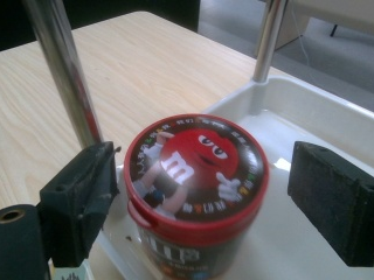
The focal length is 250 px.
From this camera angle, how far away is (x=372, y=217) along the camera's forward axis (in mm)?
67

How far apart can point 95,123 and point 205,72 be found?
0.28m

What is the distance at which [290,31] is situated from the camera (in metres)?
1.77

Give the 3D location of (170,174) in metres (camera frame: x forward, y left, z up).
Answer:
(0.091, 0.006, -0.012)

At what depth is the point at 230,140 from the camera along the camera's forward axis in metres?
0.10

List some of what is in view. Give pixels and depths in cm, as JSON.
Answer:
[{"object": "chrome post", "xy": [65, 76], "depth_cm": 9.5}]

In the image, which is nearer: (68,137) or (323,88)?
(68,137)

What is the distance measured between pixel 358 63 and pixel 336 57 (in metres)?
0.14

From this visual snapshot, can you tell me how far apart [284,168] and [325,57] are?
1865 mm

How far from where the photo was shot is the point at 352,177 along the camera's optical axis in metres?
0.07

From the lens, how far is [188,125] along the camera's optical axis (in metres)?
0.11

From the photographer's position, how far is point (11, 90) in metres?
0.33

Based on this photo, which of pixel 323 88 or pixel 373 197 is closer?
pixel 373 197

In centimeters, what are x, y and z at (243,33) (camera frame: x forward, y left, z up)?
(192.8, -42.7, 80.9)

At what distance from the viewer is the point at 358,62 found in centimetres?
172.8

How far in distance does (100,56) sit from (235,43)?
1.58m

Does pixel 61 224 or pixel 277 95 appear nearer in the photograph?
pixel 61 224

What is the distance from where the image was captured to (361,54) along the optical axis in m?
1.80
